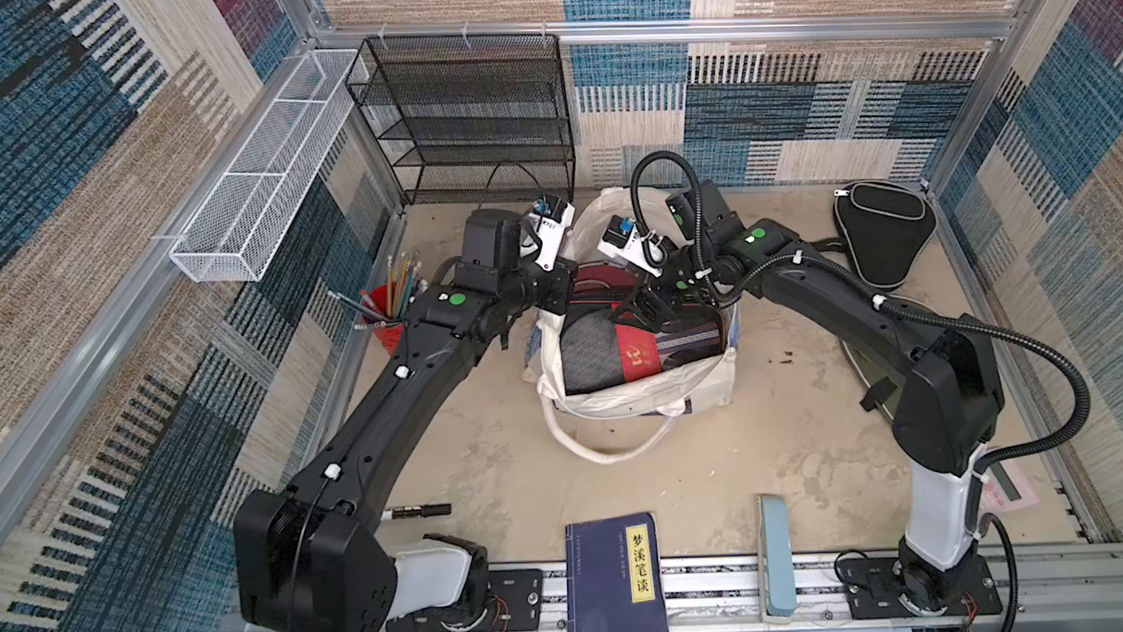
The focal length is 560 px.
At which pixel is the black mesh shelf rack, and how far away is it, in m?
(445, 115), 1.115 m
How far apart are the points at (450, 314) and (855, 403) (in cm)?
68.2
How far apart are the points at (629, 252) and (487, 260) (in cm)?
20.0
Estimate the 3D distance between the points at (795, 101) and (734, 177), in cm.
21.9
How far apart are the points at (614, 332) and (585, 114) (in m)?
0.481
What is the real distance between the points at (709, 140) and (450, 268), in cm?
70.7
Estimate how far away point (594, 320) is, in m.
0.865
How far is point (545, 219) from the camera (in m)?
0.694
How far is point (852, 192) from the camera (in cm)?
116.3
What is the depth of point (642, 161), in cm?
69.2
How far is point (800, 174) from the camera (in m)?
1.253
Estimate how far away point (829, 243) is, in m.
1.119
